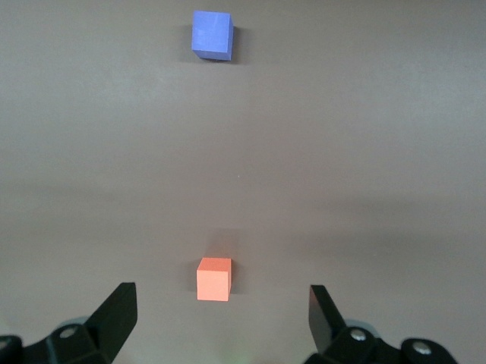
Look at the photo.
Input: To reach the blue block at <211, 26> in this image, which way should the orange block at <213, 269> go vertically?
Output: up
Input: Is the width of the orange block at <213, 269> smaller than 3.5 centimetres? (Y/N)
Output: N
